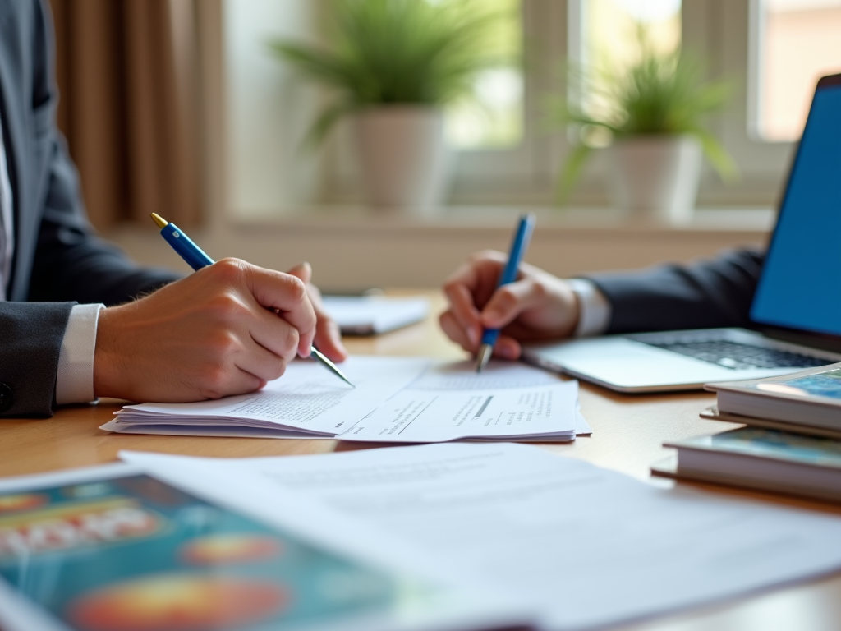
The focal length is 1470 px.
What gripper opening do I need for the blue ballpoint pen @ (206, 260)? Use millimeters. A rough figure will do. 9 mm
